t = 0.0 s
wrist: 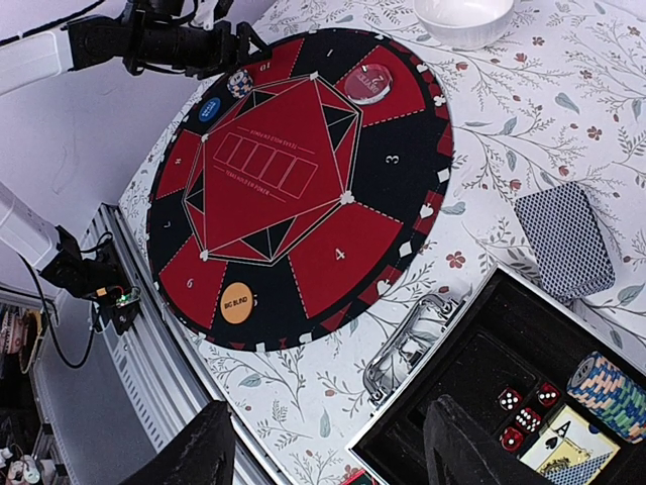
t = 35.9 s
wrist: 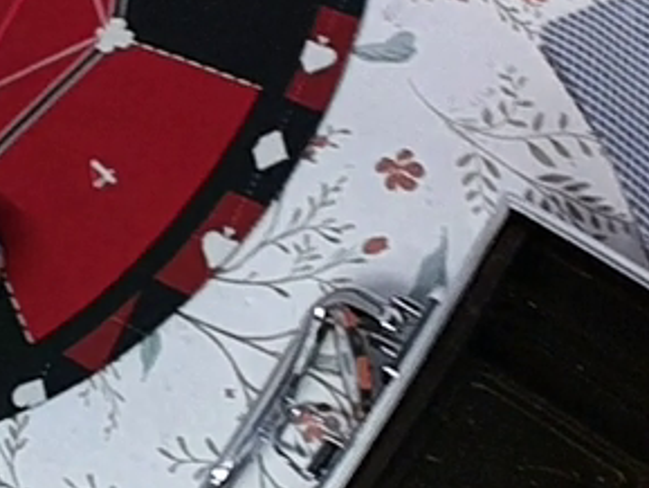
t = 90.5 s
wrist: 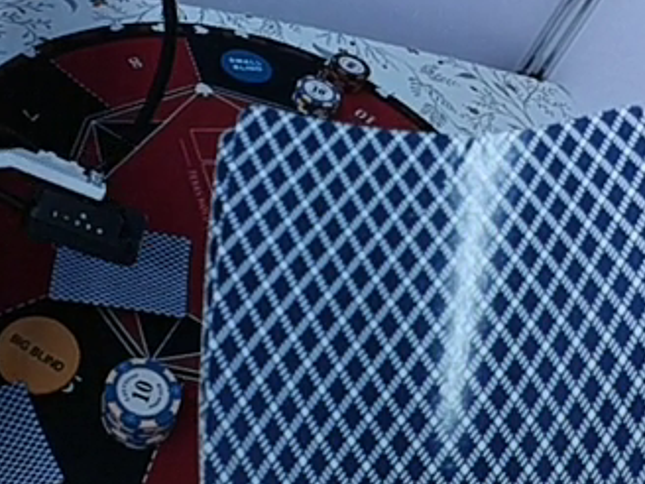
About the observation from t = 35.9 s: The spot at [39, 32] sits 312 millimetres from the camera.
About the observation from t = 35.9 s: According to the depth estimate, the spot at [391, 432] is 231 millimetres from the camera.
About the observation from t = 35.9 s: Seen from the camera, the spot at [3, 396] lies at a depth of 280 millimetres.
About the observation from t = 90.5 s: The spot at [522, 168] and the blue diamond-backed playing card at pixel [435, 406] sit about 32 millimetres from each other.
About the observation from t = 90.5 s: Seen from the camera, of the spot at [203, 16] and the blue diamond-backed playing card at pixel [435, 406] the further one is the spot at [203, 16].
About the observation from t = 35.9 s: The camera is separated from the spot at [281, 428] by 264 millimetres.
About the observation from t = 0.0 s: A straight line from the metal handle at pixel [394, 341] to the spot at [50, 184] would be 693 millimetres long.
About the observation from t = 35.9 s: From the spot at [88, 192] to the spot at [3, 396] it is 89 millimetres.
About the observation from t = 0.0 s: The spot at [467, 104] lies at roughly 331 millimetres from the camera.
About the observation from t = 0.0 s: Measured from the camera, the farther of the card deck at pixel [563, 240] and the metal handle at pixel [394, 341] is the metal handle.
